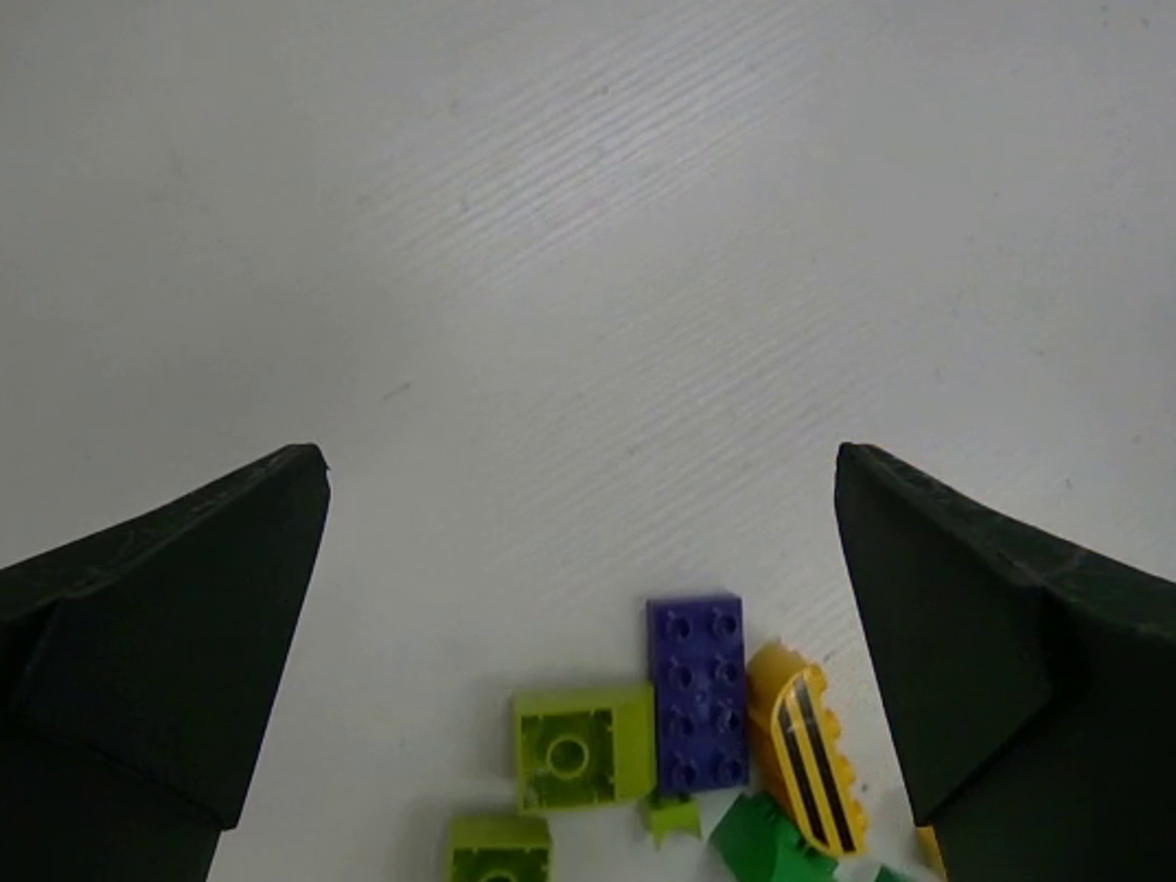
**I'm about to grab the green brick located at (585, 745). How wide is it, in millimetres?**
Looks like 44 mm.

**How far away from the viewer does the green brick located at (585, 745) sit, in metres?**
0.268 m or so.

